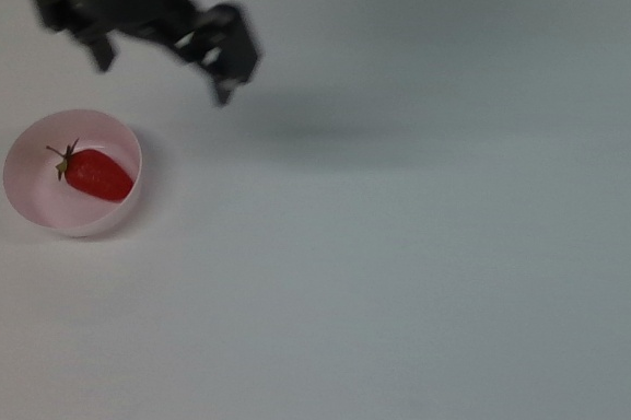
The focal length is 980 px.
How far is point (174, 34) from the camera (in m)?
0.65
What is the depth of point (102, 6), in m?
0.60
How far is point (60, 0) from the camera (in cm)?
66.0
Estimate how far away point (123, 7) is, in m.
0.60
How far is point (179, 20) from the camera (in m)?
0.64
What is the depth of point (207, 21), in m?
0.64
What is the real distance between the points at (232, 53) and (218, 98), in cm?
7.0
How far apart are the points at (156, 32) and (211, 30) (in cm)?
4.2
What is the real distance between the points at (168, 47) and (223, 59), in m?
0.04
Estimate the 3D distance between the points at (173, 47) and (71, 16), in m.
0.09
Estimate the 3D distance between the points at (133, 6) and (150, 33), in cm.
4.7
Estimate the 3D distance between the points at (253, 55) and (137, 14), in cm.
9.8
